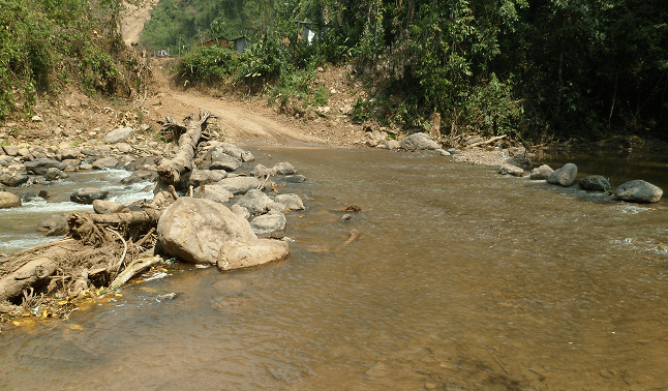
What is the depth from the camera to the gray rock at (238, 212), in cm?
689.1
